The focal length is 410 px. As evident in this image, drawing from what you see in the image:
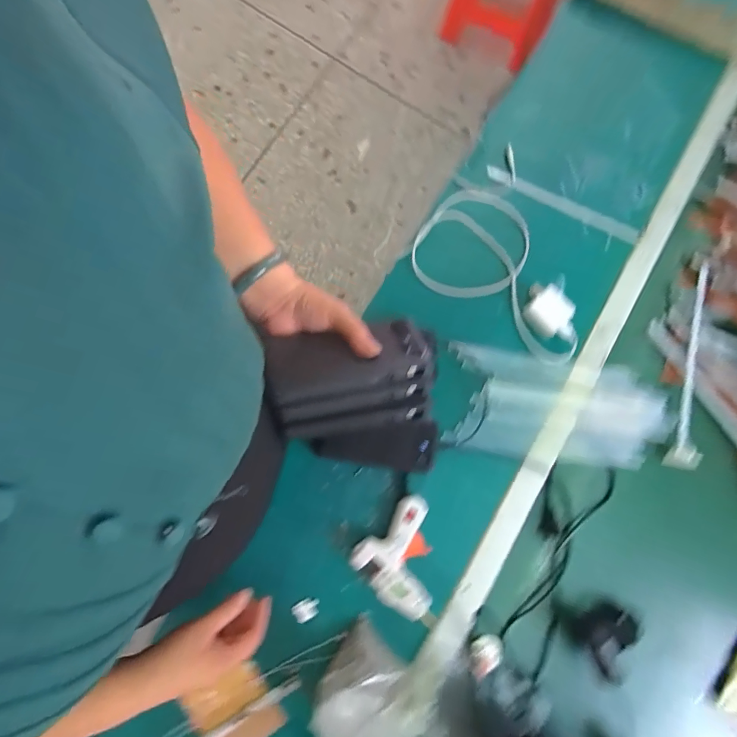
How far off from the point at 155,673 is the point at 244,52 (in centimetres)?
172.9

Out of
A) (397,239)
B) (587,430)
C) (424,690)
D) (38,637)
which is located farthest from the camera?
(397,239)

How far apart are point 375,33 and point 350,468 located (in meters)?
1.601

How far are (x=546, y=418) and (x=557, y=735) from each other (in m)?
0.384

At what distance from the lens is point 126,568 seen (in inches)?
7.29

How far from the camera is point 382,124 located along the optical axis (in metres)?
1.436

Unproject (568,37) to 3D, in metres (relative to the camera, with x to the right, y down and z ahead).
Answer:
(0.337, -0.558, 0.692)

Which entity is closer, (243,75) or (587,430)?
(587,430)

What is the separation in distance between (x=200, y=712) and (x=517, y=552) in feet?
1.407

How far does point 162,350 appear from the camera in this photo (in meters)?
0.169

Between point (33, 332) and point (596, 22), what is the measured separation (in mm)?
951

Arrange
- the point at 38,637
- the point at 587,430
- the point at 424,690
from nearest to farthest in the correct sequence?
the point at 38,637 < the point at 424,690 < the point at 587,430

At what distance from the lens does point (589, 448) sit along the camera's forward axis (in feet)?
1.860

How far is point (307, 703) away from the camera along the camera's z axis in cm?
48.6

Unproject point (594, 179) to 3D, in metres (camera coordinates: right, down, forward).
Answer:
(0.361, -0.302, 0.656)

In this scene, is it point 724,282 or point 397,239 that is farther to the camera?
point 397,239

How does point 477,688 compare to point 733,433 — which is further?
point 733,433

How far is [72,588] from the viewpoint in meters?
0.165

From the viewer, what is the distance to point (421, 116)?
1.457 meters

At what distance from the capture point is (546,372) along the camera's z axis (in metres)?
0.578

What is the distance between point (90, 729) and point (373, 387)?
1.209ft

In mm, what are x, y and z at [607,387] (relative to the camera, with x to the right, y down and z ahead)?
(337, 27, 579)

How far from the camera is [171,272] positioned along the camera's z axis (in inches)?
6.76
